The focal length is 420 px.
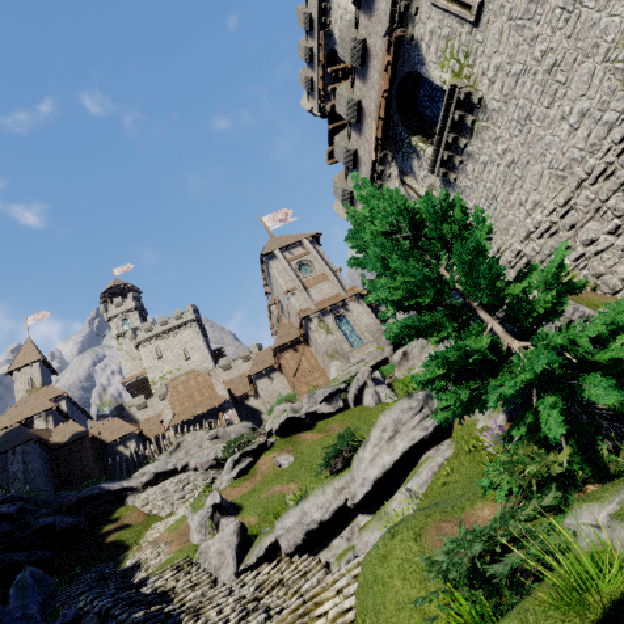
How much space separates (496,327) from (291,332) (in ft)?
114

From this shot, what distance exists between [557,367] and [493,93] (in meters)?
11.5

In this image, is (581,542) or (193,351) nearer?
(581,542)

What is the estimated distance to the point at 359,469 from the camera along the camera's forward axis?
13295 mm

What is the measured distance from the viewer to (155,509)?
90.9 feet

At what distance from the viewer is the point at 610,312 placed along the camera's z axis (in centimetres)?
625

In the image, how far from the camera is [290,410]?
25.3 m

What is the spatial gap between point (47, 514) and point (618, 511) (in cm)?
2905

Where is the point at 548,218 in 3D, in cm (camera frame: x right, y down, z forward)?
(819, -331, 1461)

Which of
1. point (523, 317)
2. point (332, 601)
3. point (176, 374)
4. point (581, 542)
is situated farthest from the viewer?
point (176, 374)

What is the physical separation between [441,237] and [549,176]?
328 inches

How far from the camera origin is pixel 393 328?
8.54m

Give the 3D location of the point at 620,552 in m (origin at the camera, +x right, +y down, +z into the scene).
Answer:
(3.07, 2.37, 4.50)

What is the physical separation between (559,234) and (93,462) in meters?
37.1

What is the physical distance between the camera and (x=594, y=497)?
5.41 meters

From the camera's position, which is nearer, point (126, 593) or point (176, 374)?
point (126, 593)

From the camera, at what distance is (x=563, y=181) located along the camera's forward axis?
14.0 metres

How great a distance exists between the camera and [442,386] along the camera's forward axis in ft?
29.1

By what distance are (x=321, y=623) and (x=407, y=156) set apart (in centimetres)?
1887

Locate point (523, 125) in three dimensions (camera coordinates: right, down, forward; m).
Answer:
(7.31, -6.52, 14.28)

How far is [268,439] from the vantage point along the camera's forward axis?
81.1 feet

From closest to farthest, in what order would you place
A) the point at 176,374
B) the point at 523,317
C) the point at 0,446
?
1. the point at 523,317
2. the point at 0,446
3. the point at 176,374

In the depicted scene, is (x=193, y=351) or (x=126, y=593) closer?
(x=126, y=593)
